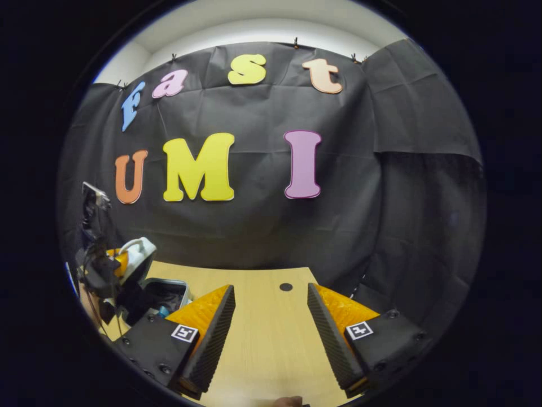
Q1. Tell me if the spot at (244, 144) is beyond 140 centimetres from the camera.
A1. no

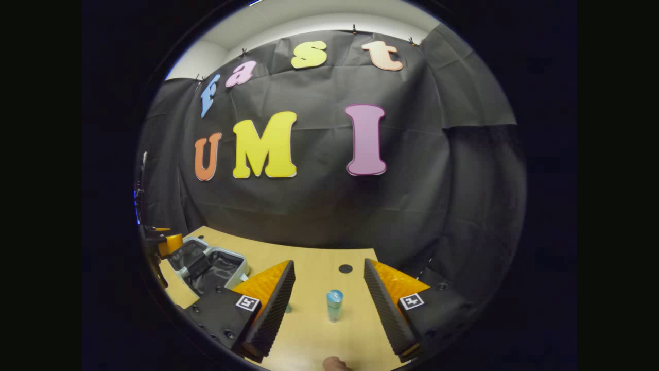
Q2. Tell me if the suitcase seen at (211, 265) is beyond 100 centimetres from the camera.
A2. no

